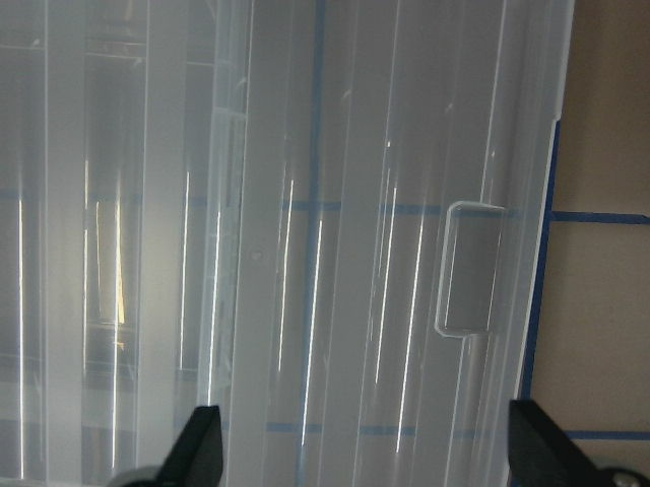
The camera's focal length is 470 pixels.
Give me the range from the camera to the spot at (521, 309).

Looks like 0.309 m.

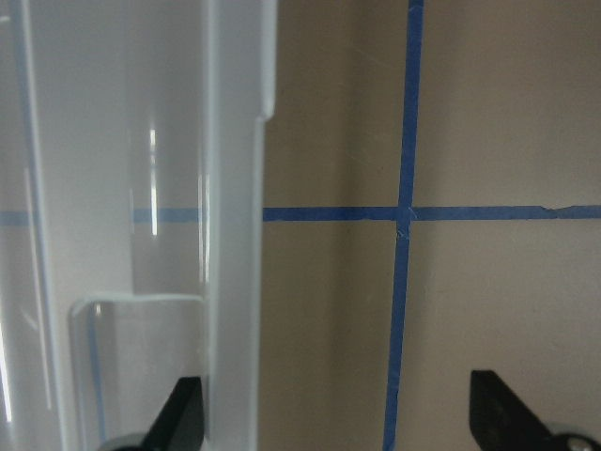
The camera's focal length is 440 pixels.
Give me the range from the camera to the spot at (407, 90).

Looks like 0.294 m.

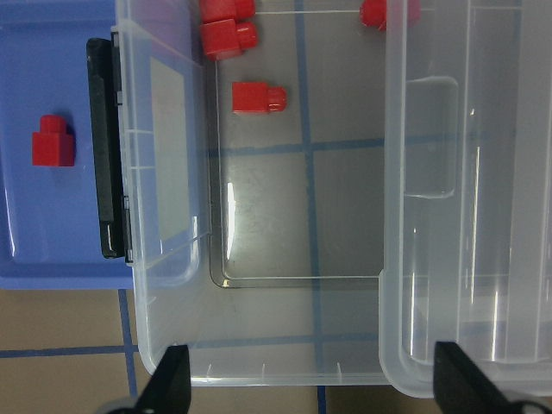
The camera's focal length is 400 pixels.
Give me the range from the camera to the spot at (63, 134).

Looks like 0.454 m.

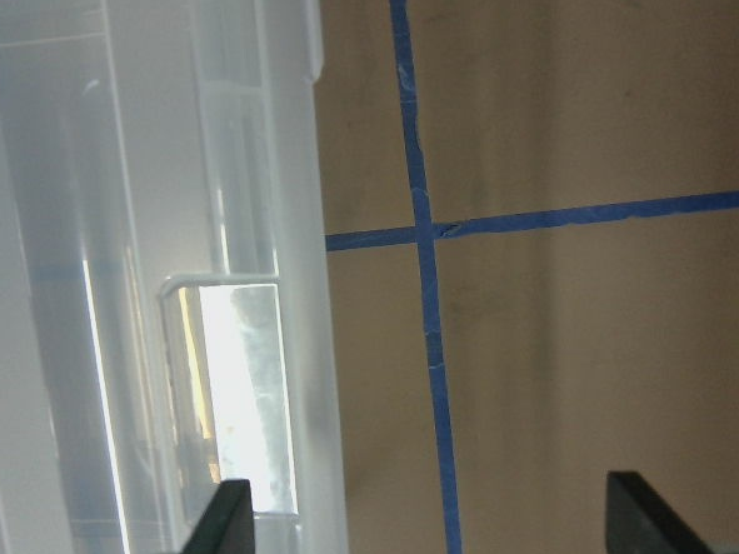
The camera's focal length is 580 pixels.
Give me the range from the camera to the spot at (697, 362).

Looks like 0.351 m.

